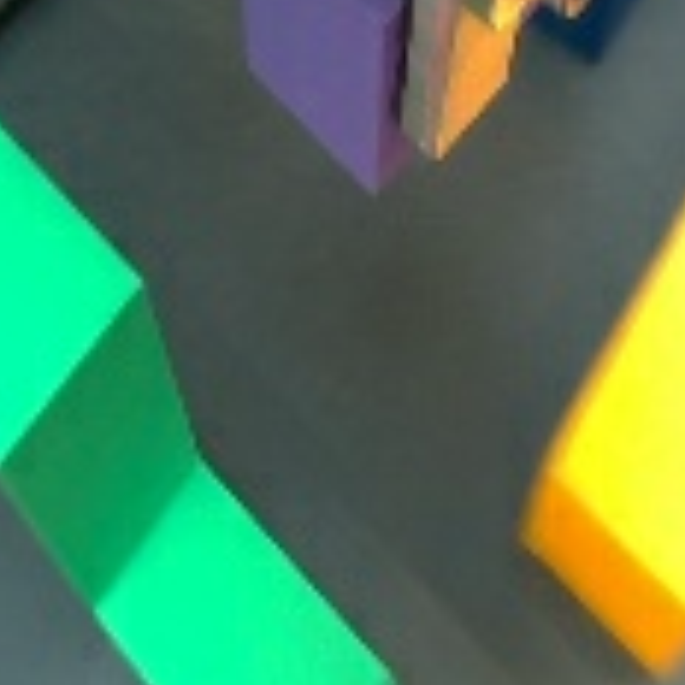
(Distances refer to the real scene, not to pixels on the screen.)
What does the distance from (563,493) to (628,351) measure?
0.03m

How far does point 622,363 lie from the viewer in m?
0.20

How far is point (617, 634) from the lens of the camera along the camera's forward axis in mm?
219

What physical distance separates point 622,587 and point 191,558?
9.0 cm

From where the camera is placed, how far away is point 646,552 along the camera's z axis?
0.620 ft

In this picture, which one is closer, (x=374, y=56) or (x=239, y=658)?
(x=374, y=56)

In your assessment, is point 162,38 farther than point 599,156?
Yes

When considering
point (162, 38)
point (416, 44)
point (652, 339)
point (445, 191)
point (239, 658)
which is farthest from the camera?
point (162, 38)

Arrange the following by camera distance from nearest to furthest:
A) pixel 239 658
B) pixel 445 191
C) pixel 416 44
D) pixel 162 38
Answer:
pixel 416 44
pixel 239 658
pixel 445 191
pixel 162 38

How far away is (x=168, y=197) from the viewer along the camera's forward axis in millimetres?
265

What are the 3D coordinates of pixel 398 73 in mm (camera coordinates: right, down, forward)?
(9, -33, 149)

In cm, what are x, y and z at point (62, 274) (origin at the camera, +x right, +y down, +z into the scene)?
(-4.4, -0.8, 14.2)

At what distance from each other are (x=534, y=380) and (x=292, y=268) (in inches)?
2.68

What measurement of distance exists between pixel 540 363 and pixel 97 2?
16.3 centimetres

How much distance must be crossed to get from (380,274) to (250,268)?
0.04 m

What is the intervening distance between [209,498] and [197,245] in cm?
8.5

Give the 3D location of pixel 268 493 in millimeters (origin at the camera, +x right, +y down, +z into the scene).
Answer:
(-18, 27, 234)

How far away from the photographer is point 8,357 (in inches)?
5.42

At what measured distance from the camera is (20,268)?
0.14 metres

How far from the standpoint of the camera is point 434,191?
0.26m

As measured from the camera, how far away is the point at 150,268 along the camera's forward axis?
257mm

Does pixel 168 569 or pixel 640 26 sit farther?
pixel 640 26

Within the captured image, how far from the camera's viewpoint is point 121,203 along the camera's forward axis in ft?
0.87
